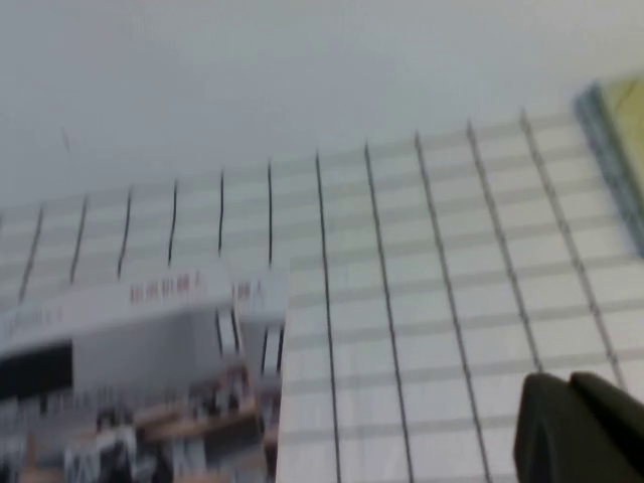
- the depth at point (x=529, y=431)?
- about 11.0 cm
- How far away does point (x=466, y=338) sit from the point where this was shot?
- about 45.1 cm
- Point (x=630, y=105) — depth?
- about 51.3 cm
